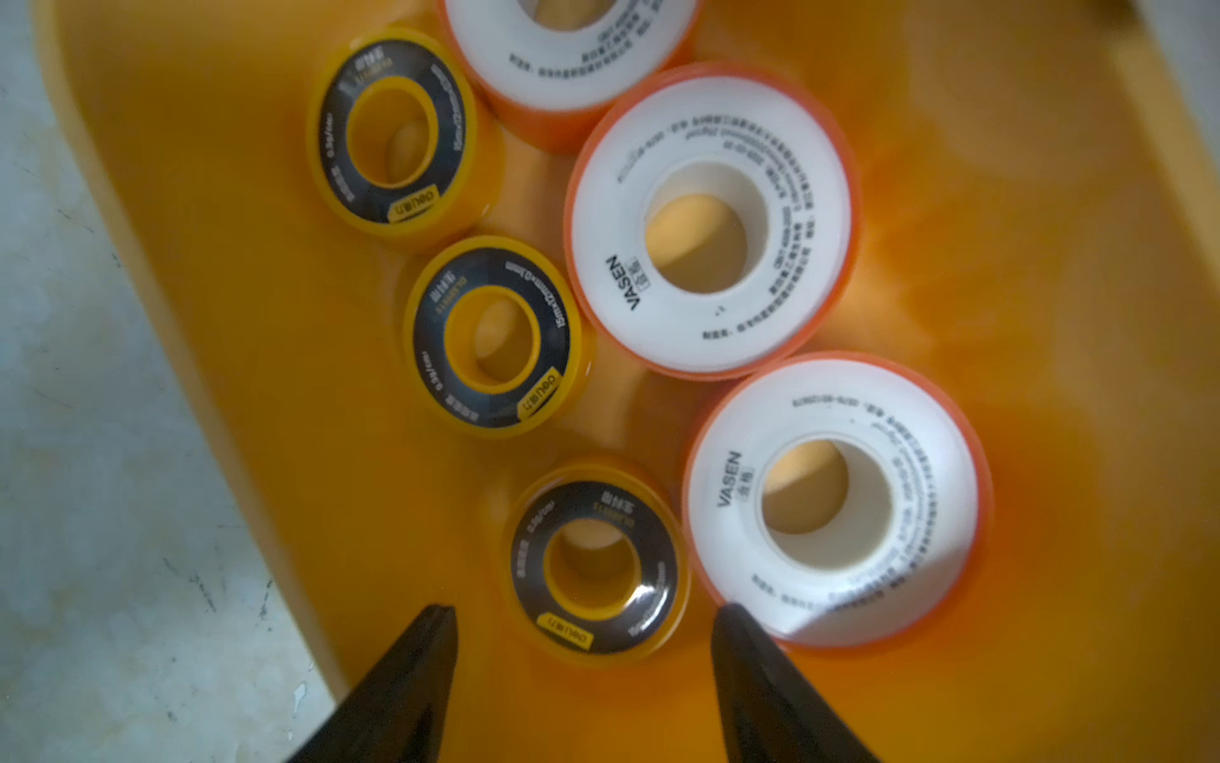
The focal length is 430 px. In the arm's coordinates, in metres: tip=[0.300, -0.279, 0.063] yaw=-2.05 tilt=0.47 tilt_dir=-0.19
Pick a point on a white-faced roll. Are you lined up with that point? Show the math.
White-faced roll: pixel (840, 584)
Going straight down, the gripper lands at: (612, 550)
Error right in the picture ≈ 0.058 m
Error up in the picture ≈ 0.003 m
Picture right, in the arm's axes = (cos(yaw), sin(yaw)) = (cos(-2.05), sin(-2.05)) = (-0.461, -0.887)
Picture up, in the arm's axes = (-sin(yaw), cos(yaw)) = (0.887, -0.461)
Move = error right × picture right + error up × picture up = 0.058 × (-0.461, -0.887) + 0.003 × (0.887, -0.461) = (-0.024, -0.053) m
Goal = tip + move = (0.300, -0.279) + (-0.024, -0.053) = (0.276, -0.332) m
Distance to move = √((-0.024)² + (-0.053)²) = 0.058 m
Lined up (within 0.02 m)? 0.058 ≥ 0.02, so no
